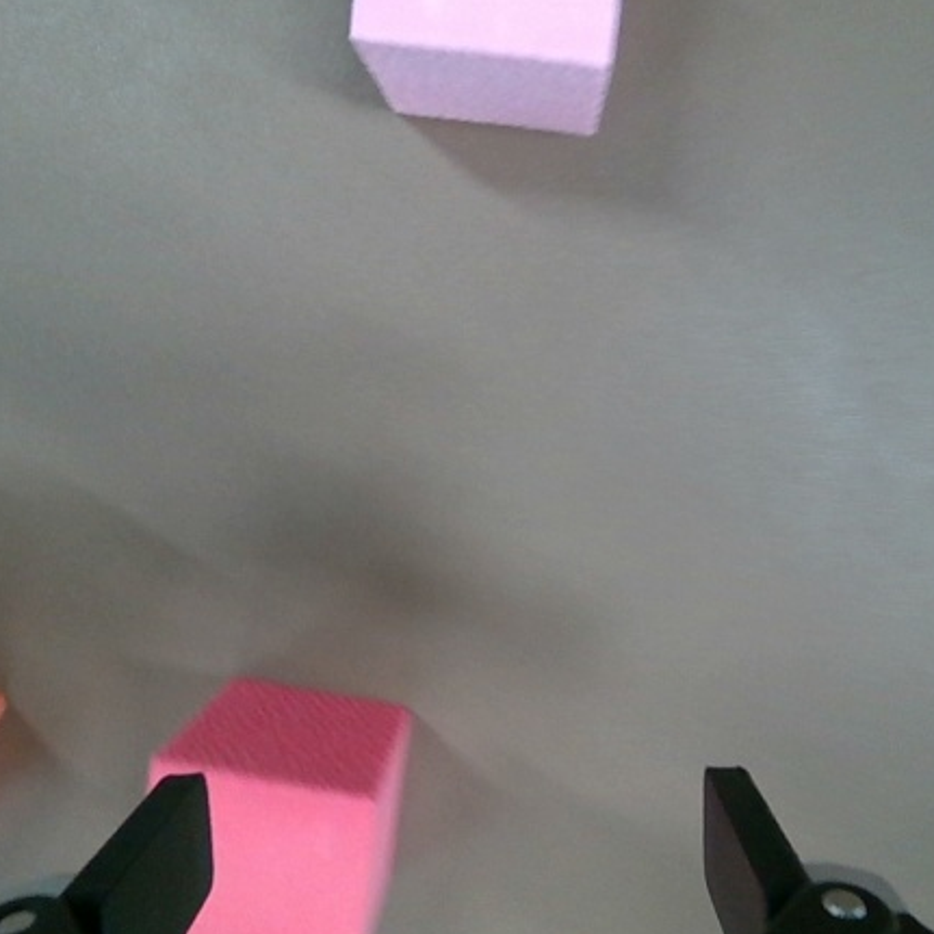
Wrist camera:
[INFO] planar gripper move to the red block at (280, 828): 0.05 m left, then 0.04 m down
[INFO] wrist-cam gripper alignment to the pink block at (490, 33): 0.01 m right, then 0.16 m up
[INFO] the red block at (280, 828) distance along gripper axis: 0.05 m
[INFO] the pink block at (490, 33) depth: 0.19 m
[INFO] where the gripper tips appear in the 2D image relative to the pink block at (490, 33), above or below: below
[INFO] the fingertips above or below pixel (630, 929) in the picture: above
